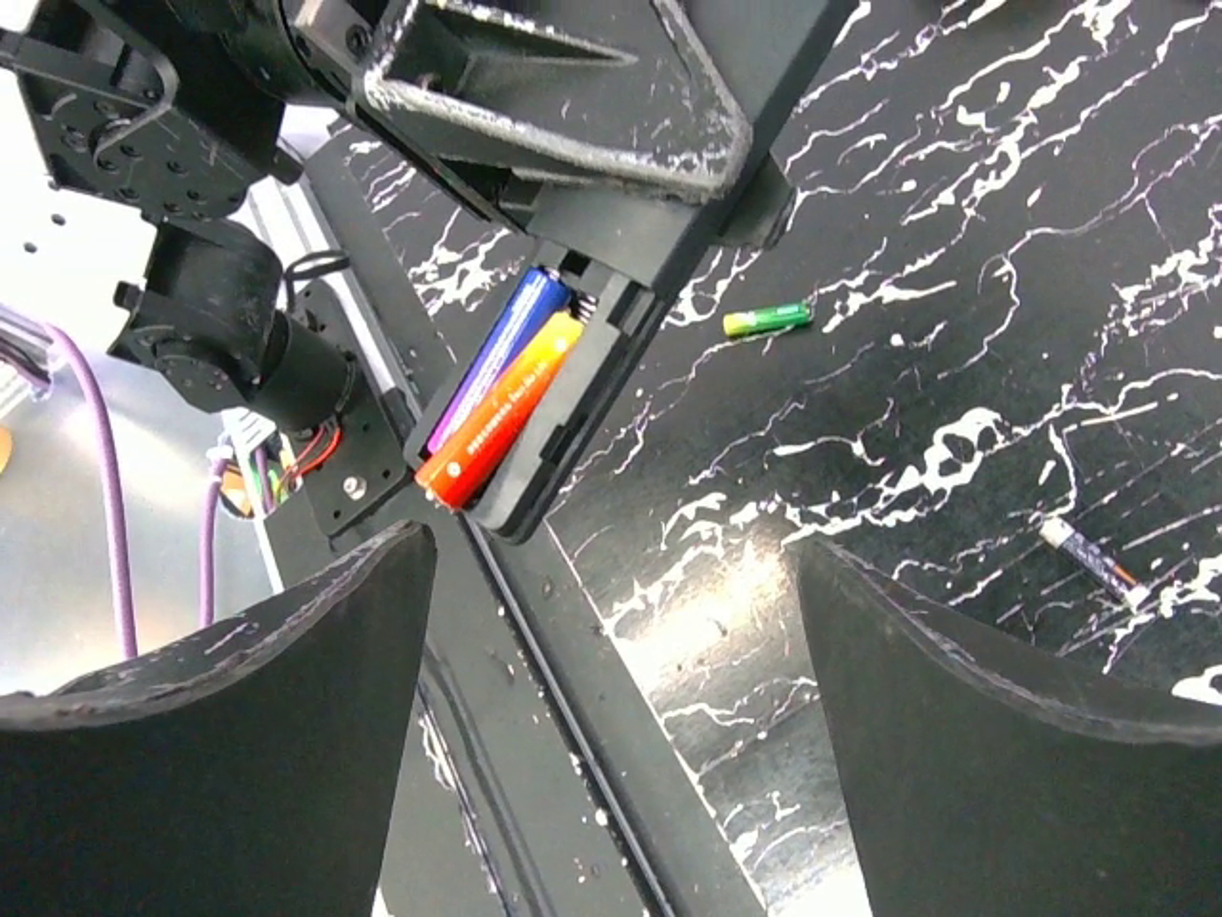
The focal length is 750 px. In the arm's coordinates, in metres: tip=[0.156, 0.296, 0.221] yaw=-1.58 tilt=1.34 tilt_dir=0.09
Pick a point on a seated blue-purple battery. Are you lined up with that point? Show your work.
Seated blue-purple battery: pixel (541, 295)
Spot straight below the gripper: (809, 703)
Error right in the image ≈ -0.002 m
Error up in the image ≈ 0.047 m
Image right, in the arm's axes = (cos(yaw), sin(yaw)) = (cos(-1.58), sin(-1.58)) = (-0.009, -1.000)
Image up, in the arm's axes = (-sin(yaw), cos(yaw)) = (1.000, -0.009)
Move = error right × image right + error up × image up = -0.002 × (-0.009, -1.000) + 0.047 × (1.000, -0.009) = (0.047, 0.002) m
Goal = tip + move = (0.156, 0.296) + (0.047, 0.002) = (0.203, 0.298) m
Distance to move = √(0.047² + 0.002²) = 0.047 m
Lined up (within 0.02 m)? 0.047 ≥ 0.02, so no
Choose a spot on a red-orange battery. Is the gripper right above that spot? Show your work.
Red-orange battery: pixel (478, 447)
Spot straight below the gripper: (809, 703)
Error right in the image ≈ -0.015 m
Error up in the image ≈ 0.018 m
Image right, in the arm's axes = (cos(yaw), sin(yaw)) = (cos(-1.58), sin(-1.58)) = (-0.009, -1.000)
Image up, in the arm's axes = (-sin(yaw), cos(yaw)) = (1.000, -0.009)
Move = error right × image right + error up × image up = -0.015 × (-0.009, -1.000) + 0.018 × (1.000, -0.009) = (0.018, 0.015) m
Goal = tip + move = (0.156, 0.296) + (0.018, 0.015) = (0.174, 0.311) m
Distance to move = √(0.018² + 0.015²) = 0.023 m
Lined up (within 0.02 m)? 0.023 ≥ 0.02, so no
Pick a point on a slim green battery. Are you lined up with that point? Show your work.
Slim green battery: pixel (778, 316)
Spot straight below the gripper: (809, 703)
Error right in the image ≈ 0.009 m (as if seen from straight overhead; perspective puts the point's pixel left of the landing spot)
Error up in the image ≈ 0.186 m
Image right, in the arm's axes = (cos(yaw), sin(yaw)) = (cos(-1.58), sin(-1.58)) = (-0.009, -1.000)
Image up, in the arm's axes = (-sin(yaw), cos(yaw)) = (1.000, -0.009)
Move = error right × image right + error up × image up = 0.009 × (-0.009, -1.000) + 0.186 × (1.000, -0.009) = (0.186, -0.011) m
Goal = tip + move = (0.156, 0.296) + (0.186, -0.011) = (0.342, 0.285) m
Distance to move = √(0.186² + (-0.011)²) = 0.186 m
Lined up (within 0.02 m)? 0.186 ≥ 0.02, so no
